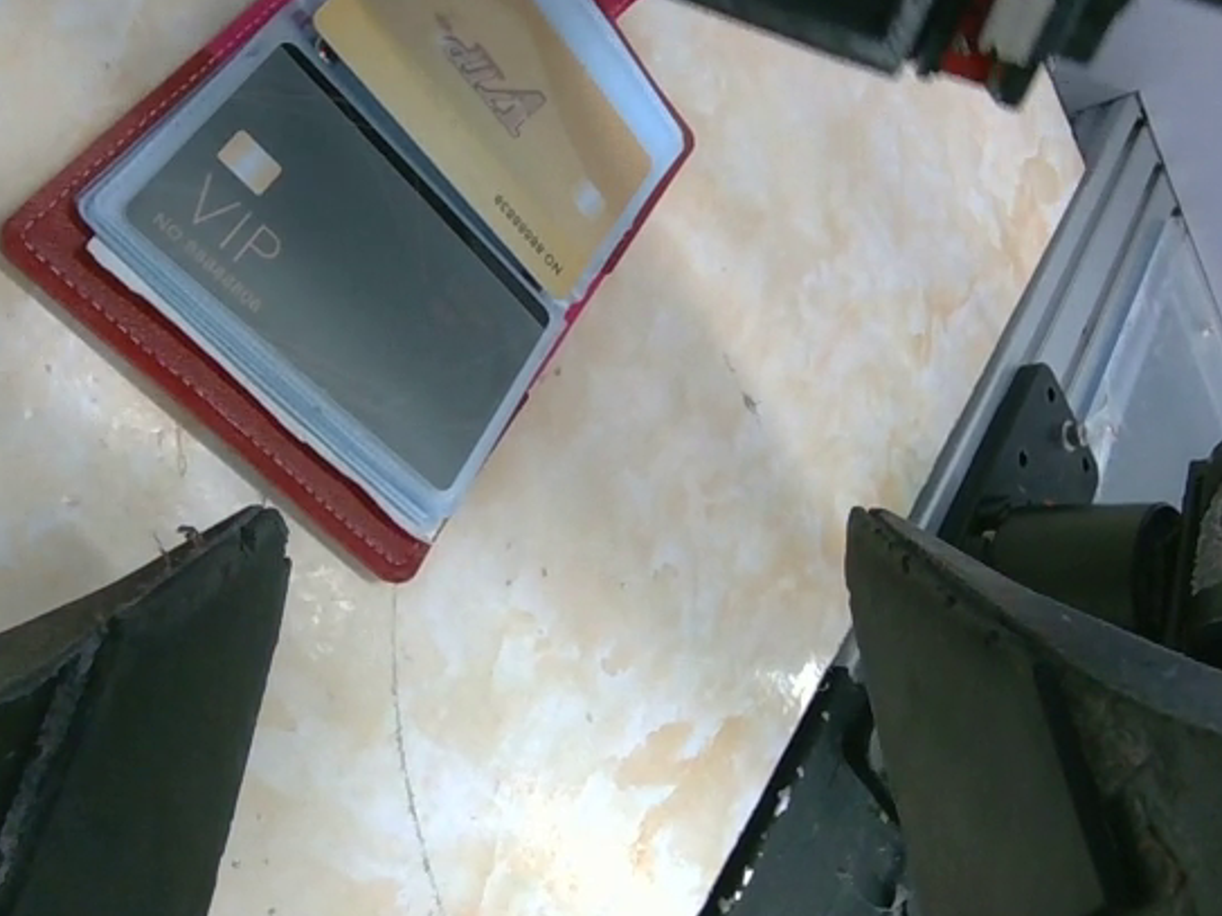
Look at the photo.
**What size is the dark card at column 291, row 214 along its longest edge? Tell me briefly.**
I'd say 8.5 centimetres.

**What is the true 3D distance from the dark card at column 291, row 214 to the gold card at column 430, row 23? Tell me briefly.**
About 6.0 centimetres apart.

**hey which is further back, the card holder at column 46, row 232 or the gold card at column 430, row 23
Tell me briefly.**
It's the gold card.

